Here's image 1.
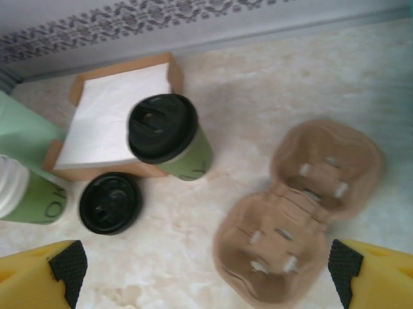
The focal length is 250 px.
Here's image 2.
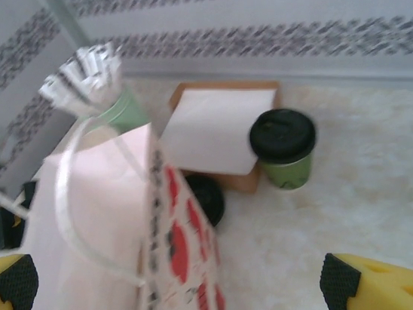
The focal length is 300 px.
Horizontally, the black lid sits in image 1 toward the left.
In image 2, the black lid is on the right.
